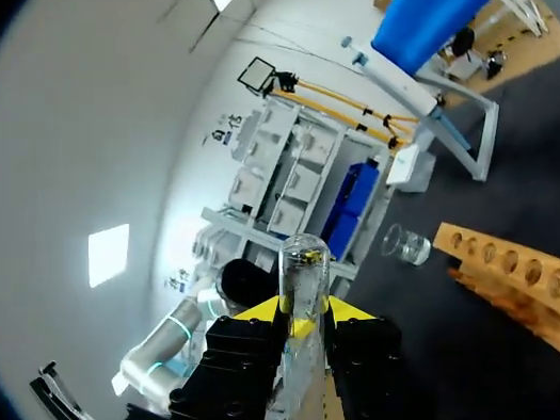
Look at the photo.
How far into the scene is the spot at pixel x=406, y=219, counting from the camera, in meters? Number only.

0.513

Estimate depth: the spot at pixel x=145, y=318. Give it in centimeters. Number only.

287.1

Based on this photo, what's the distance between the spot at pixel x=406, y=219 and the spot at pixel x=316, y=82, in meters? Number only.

2.222

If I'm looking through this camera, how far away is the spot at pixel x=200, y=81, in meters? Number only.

2.211

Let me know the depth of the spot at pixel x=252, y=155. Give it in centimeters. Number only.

186.3

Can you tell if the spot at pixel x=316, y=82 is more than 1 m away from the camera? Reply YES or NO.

YES

